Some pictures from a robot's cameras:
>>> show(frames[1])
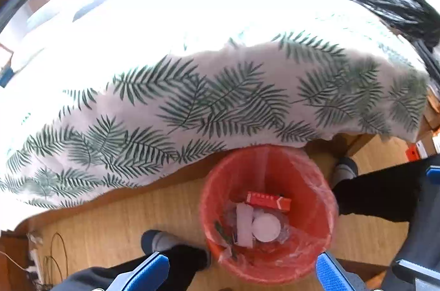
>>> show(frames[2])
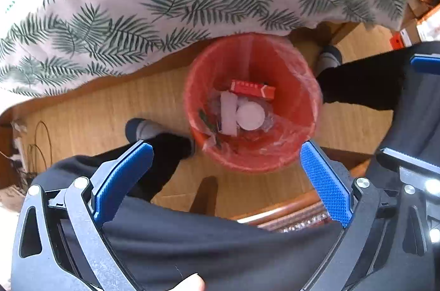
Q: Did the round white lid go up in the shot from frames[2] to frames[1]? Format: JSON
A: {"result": "no"}
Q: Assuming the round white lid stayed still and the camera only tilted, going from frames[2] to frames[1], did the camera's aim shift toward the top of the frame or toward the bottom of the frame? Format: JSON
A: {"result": "toward the top of the frame"}
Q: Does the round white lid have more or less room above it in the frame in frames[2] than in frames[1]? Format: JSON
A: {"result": "less"}
